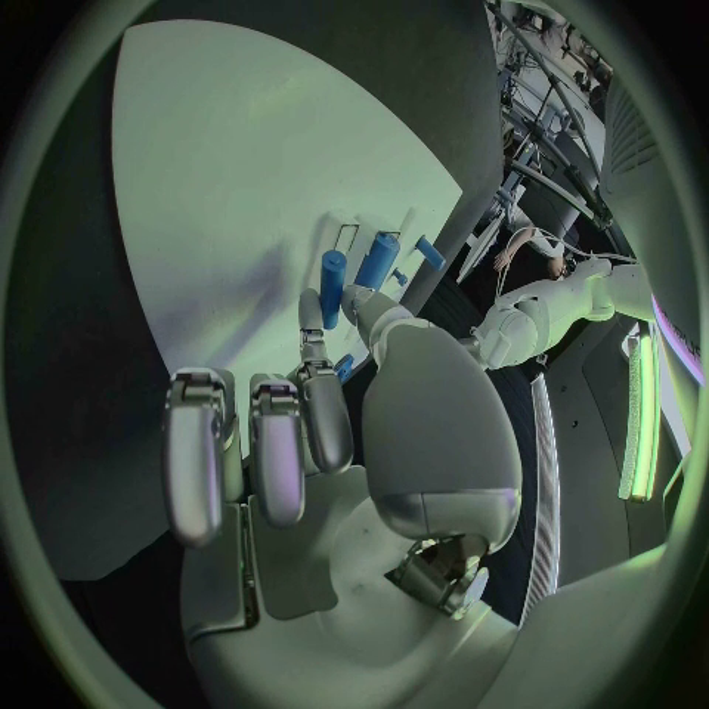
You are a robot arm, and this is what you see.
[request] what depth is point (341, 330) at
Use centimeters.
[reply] 27.0 centimeters
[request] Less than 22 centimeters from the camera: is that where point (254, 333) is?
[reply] Yep
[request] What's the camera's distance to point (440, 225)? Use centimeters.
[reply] 27.8 centimeters
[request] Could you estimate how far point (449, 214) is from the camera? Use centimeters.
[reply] 28.0 centimeters
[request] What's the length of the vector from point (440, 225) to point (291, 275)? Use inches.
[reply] 10.6 inches
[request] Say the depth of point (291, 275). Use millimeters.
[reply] 131 millimeters
